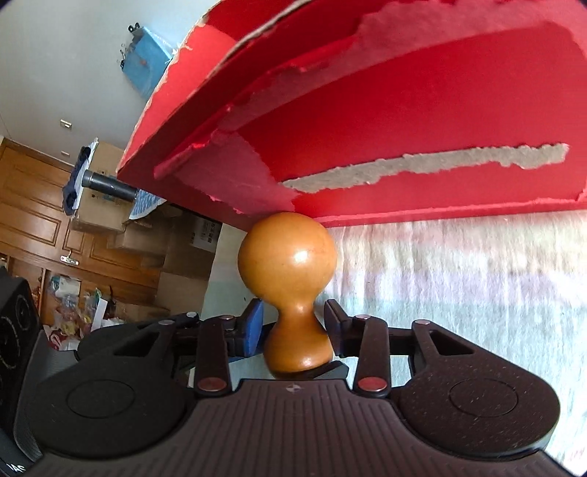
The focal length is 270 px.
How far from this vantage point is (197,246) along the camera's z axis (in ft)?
3.922

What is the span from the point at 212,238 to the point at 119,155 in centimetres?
58.5

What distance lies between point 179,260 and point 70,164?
4.914ft

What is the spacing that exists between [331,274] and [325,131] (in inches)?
2.94

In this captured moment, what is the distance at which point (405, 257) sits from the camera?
0.140 m

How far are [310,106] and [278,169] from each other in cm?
4.4

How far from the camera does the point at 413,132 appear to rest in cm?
6.9

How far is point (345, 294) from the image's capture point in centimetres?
16.0

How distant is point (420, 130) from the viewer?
68mm

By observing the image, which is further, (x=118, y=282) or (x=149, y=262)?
(x=118, y=282)

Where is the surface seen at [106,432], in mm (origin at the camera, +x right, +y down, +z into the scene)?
(-37, 38, 33)

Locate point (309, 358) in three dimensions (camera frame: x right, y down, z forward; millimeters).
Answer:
(6, 55, 117)

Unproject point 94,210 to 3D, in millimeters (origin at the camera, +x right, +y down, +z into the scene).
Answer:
(-783, -109, 850)

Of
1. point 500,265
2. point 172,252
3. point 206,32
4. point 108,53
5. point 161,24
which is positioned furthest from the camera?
point 172,252

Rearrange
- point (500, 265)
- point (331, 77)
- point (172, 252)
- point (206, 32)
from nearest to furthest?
point (331, 77)
point (500, 265)
point (206, 32)
point (172, 252)

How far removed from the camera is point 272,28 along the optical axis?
44 mm

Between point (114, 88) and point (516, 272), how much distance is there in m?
1.226

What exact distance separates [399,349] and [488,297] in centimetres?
5.9

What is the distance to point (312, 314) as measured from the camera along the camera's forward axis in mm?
130

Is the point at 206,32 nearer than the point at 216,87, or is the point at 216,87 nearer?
the point at 216,87

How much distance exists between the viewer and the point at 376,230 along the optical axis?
0.156 m

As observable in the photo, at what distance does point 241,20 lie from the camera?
194 millimetres
